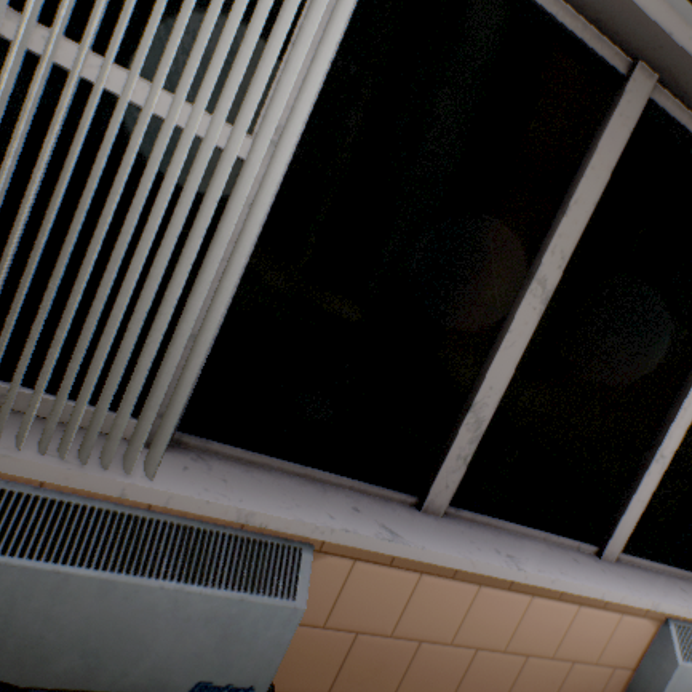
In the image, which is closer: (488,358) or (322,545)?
(322,545)

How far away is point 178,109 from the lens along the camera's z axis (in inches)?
40.0

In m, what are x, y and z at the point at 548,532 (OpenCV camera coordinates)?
(0.83, 0.75, 2.01)

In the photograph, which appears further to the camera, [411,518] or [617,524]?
[617,524]

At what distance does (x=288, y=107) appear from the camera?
1281 millimetres

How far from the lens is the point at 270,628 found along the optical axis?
4.54ft

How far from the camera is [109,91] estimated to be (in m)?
1.19

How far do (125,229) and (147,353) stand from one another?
26 cm

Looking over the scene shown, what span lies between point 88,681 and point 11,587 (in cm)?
32

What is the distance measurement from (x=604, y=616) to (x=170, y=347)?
77.2 inches

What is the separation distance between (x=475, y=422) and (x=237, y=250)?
1019mm

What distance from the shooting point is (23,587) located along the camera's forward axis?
1.18 m

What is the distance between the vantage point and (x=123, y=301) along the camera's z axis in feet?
3.56

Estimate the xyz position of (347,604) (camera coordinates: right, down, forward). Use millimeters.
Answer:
(12, 814, 1614)

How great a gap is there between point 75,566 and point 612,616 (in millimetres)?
1950

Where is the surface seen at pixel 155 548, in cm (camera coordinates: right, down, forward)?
(-46, 50, 130)

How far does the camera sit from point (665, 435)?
6.57 ft

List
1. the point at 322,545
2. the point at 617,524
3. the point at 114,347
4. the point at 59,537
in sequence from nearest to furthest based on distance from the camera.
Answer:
the point at 59,537 < the point at 114,347 < the point at 322,545 < the point at 617,524

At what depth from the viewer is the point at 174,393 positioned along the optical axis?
1.20 metres

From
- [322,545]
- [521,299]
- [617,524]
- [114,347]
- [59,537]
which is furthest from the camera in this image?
[617,524]

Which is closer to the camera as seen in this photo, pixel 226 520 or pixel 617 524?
pixel 226 520

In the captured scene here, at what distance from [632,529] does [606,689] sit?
69 centimetres

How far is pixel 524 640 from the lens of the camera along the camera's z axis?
188 centimetres
